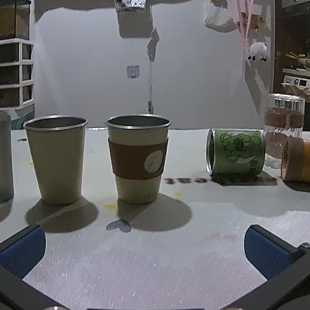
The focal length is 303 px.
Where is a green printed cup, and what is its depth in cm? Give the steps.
Location: (235, 152)
Opposite edges: (235, 129), (235, 173)
Span in pixels = 173 - 129 = 44 px
Real span: about 6.7 cm
Depth = focal length * real span / span in pixels = 303 * 6.7 / 44 = 46.1 cm
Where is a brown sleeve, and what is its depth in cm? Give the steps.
Location: (138, 157)
Opposite edges: (111, 161), (164, 159)
Span in pixels = sqrt((164 - 111)^2 + (161 - 159)^2) = 53 px
Real span: about 6.5 cm
Depth = focal length * real span / span in pixels = 303 * 6.5 / 53 = 37.2 cm
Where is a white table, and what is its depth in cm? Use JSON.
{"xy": [145, 266], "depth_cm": 26.5}
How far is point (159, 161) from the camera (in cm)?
36.9
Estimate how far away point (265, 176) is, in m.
0.474
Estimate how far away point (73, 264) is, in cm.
26.4
